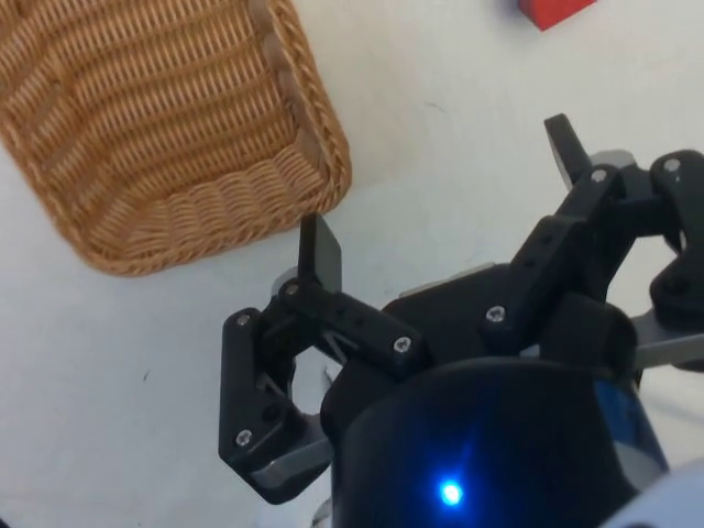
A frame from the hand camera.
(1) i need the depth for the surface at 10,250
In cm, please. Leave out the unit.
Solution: 50.9
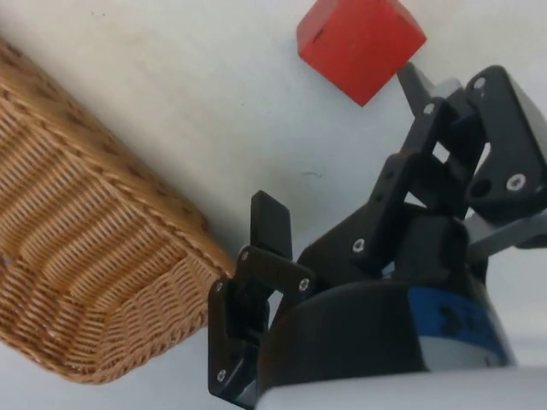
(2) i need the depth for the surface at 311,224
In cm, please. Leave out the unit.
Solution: 41.2
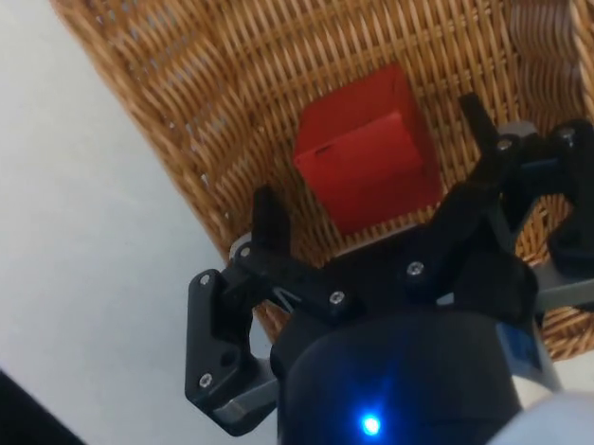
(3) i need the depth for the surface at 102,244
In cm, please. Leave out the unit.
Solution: 38.6
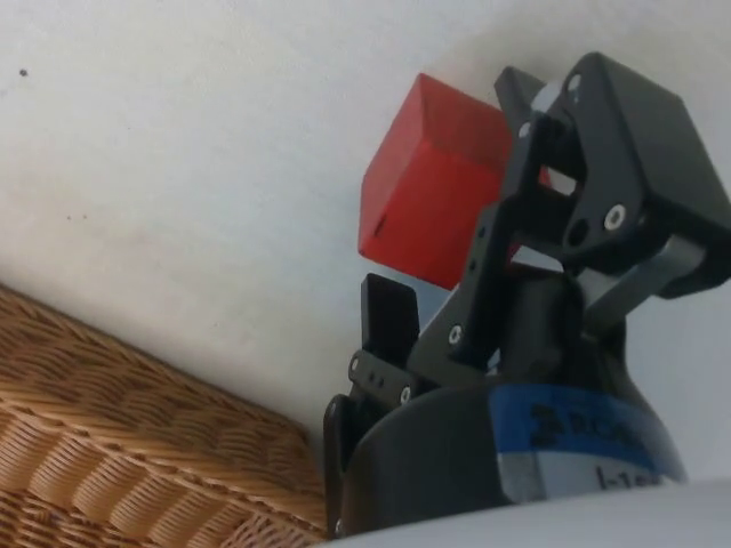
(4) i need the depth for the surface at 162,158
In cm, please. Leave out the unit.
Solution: 27.2
